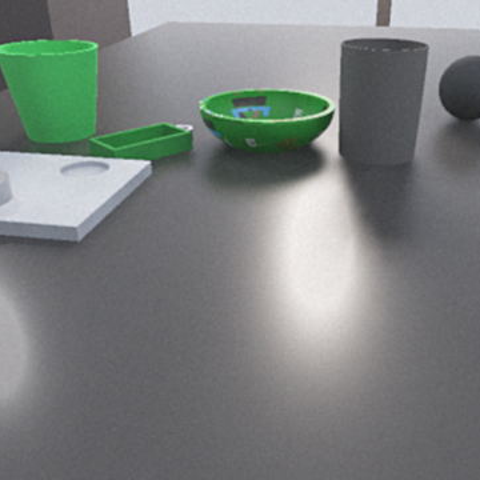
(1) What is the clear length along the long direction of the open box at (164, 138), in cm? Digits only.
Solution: 7.0
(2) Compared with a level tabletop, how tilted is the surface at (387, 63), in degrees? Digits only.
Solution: 90
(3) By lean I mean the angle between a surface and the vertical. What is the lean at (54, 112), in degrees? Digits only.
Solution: 9
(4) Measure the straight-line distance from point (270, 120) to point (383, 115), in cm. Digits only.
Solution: 9.2
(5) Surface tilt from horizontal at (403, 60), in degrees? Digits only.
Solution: 90
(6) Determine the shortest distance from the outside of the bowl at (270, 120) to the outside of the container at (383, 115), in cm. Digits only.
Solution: 0.6
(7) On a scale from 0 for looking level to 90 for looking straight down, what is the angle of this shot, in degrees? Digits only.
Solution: 27
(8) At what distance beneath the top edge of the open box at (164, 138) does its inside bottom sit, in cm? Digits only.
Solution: 1.2
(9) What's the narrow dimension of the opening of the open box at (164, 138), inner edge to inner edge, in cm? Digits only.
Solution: 3.5
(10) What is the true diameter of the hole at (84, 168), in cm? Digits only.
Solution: 3.7
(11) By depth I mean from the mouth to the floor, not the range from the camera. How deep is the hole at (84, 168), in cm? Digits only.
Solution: 0.5
